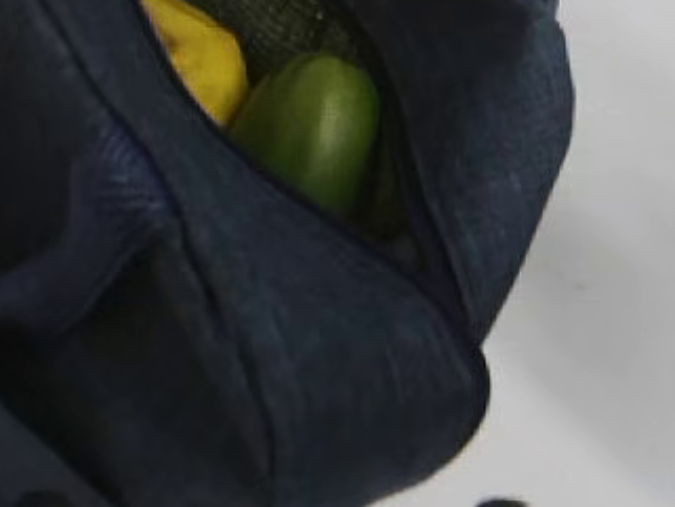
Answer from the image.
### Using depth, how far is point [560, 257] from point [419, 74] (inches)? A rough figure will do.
Roughly 8 in in a straight line.

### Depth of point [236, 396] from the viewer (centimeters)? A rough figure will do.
Somewhere near 17 cm.

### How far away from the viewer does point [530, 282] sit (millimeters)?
It's roughly 414 mm from the lens.

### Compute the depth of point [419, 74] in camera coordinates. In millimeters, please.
Approximately 250 mm.

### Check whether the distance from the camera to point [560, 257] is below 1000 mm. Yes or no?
Yes

